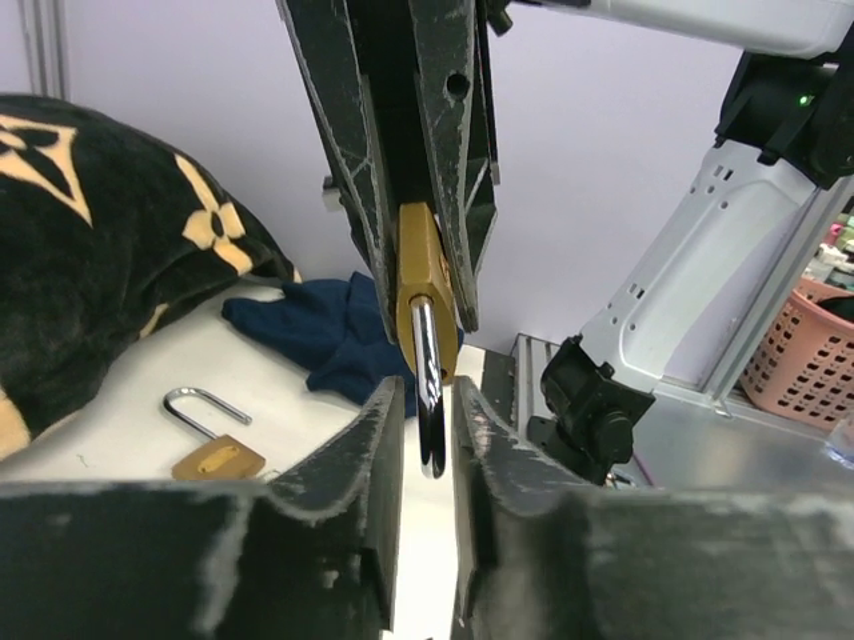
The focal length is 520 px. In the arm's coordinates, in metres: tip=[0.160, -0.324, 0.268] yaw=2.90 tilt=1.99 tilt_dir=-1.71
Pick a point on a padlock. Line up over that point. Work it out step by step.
Padlock: pixel (223, 459)
Spot straight below the gripper: (426, 386)
Offset right in the picture ~ -0.123 m
Offset up in the picture ~ 0.207 m, after correcting for the viewing angle (in raw pixels, the point is below the landing spot)
Picture right, in the arm's axes = (cos(yaw), sin(yaw)) = (cos(2.90), sin(2.90)) = (-0.971, 0.239)
Picture up, in the arm's axes = (-sin(yaw), cos(yaw)) = (-0.239, -0.971)
Move = offset right * picture right + offset up * picture up = -0.123 * (-0.971, 0.239) + 0.207 * (-0.239, -0.971) = (0.070, -0.230) m
Target = tip + move = (0.160, -0.324) + (0.070, -0.230) = (0.230, -0.554) m
Distance to move = sqrt(0.070**2 + (-0.230)**2) = 0.240 m
Lined up to begin with (within 0.02 m)? 0.240 >= 0.02, so no
